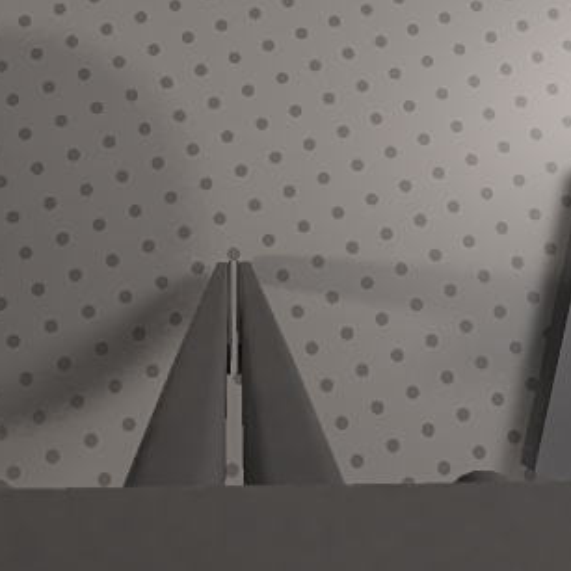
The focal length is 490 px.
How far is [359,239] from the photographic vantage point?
0.410 feet

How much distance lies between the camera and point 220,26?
118mm

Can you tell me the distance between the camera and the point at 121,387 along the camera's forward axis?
0.119m

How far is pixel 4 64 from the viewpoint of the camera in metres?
0.111

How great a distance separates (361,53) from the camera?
0.123 metres
